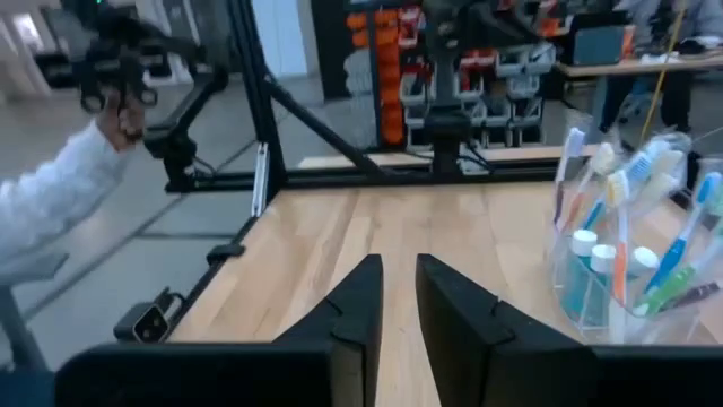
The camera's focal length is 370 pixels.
Query: Range to the spot at pixel (580,301)?
Result: Roughly 39 centimeters from the viewpoint.
Query: Does the spot at pixel (652,260) fall at a range of less than 20 centimeters from the camera?
Result: No.
Query: Camera-to-spot at pixel (597,32) range?
Result: Roughly 189 centimeters from the viewpoint.
Query: Estimate the distance between the camera and the spot at pixel (372,214).
Result: 67 centimeters, roughly.
Query: How far is the spot at pixel (597,32) from the spot at pixel (526,107)?
Result: It comes to 50 centimeters.
Query: What's the camera depth reading for the spot at pixel (604,102)?
Result: It's about 229 centimeters away.
